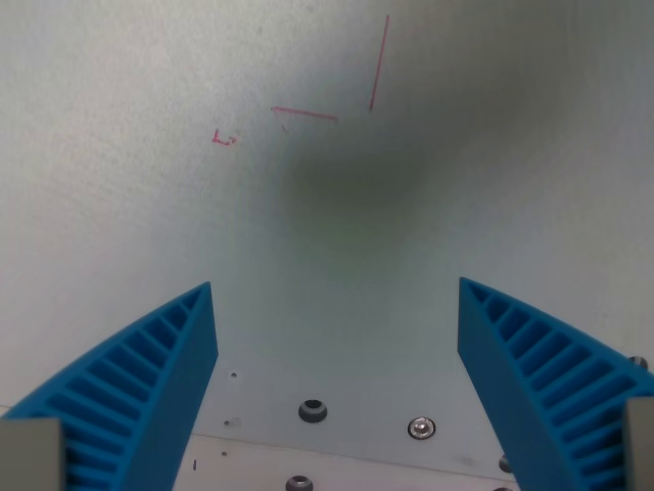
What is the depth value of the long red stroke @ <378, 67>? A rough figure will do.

11 in.

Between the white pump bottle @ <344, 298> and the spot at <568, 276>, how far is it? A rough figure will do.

Not visible.

